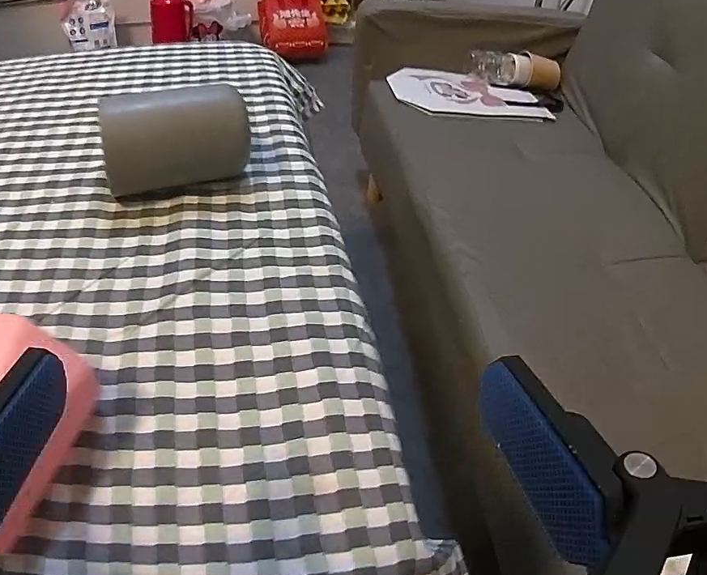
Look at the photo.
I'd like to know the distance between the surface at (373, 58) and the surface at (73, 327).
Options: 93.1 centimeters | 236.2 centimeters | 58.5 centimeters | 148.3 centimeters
93.1 centimeters

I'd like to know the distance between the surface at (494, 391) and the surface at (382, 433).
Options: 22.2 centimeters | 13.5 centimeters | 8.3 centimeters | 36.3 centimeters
13.5 centimeters

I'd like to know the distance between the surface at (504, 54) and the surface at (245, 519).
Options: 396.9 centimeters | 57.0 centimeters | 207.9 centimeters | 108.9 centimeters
108.9 centimeters

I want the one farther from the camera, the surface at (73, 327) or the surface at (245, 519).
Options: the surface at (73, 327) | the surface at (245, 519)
the surface at (73, 327)

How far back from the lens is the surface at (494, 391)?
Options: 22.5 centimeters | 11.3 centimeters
11.3 centimeters

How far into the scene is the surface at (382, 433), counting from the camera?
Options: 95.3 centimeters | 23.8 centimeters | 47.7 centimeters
23.8 centimeters

